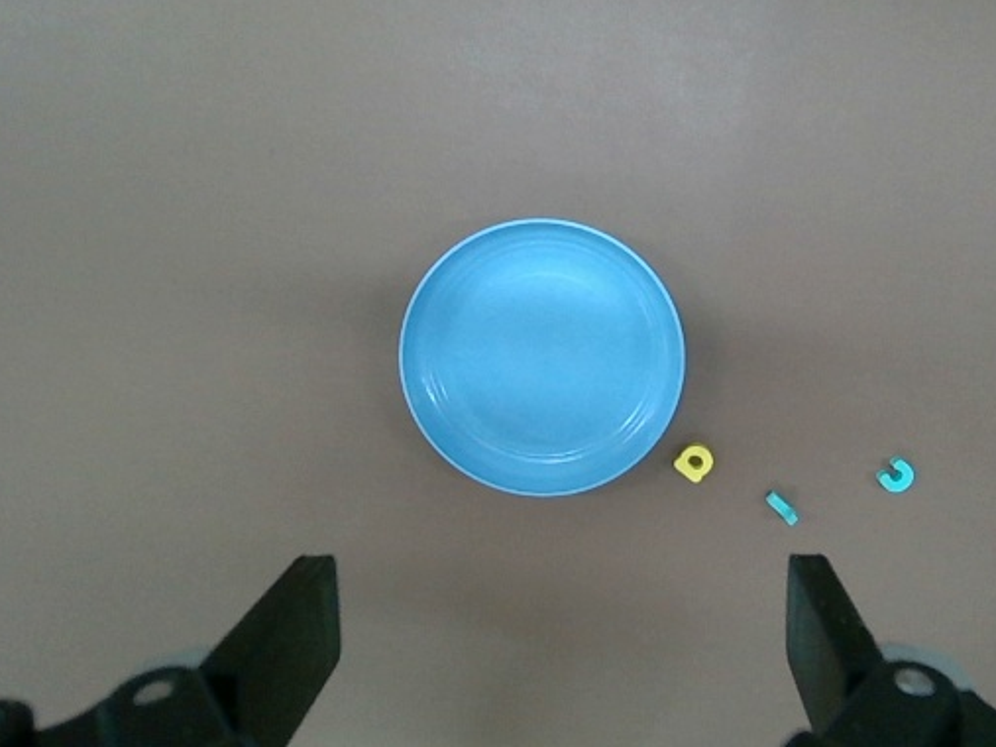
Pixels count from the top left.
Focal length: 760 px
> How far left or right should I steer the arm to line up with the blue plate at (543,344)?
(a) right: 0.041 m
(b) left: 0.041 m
(b)
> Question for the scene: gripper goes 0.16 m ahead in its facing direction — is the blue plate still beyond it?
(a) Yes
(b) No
(a)
